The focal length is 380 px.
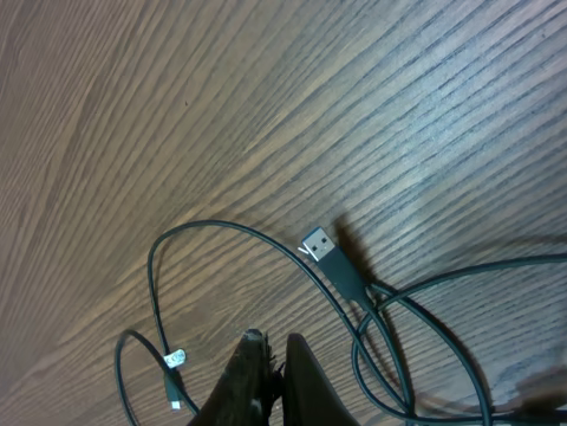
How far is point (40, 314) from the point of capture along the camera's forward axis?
390 mm

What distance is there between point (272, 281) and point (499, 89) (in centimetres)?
15.4

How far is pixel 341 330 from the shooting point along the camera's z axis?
21.7 centimetres

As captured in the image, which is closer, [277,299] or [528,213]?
[528,213]

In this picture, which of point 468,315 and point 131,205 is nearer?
point 468,315

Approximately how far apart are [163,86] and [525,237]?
0.715 feet

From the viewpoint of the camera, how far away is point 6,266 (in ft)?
1.327

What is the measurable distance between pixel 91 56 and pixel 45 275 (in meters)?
0.218

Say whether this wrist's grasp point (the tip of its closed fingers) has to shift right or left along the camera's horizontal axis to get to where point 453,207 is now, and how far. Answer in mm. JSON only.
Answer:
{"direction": "right", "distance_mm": 78}

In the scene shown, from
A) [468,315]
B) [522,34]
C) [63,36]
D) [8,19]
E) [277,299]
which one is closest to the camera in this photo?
[522,34]

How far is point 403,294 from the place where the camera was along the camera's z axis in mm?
188

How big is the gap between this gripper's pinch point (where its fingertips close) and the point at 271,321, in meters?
0.151

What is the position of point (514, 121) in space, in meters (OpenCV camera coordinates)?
(0.095, -0.037, 0.156)

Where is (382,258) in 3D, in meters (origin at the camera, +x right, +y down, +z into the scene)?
(0.051, 0.023, 0.197)

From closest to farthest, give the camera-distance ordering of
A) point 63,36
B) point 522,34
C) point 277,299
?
1. point 522,34
2. point 277,299
3. point 63,36

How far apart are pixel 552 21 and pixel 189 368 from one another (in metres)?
0.297

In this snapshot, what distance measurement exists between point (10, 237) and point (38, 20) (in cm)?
21.6

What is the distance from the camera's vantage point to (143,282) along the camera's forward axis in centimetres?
29.6

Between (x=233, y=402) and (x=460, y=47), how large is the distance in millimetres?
163

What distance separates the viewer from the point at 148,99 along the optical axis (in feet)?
0.831

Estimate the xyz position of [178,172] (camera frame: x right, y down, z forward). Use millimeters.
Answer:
(-69, -27, 253)

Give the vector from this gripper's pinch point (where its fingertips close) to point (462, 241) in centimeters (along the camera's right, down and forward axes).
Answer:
(8.3, -2.1, 8.1)

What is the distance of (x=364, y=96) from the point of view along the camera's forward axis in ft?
0.603

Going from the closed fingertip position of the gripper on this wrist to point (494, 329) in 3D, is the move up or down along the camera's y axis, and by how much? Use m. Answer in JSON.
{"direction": "down", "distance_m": 0.020}

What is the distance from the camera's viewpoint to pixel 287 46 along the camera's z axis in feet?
0.648

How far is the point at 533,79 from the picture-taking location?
0.150 m

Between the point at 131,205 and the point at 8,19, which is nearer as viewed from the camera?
the point at 131,205
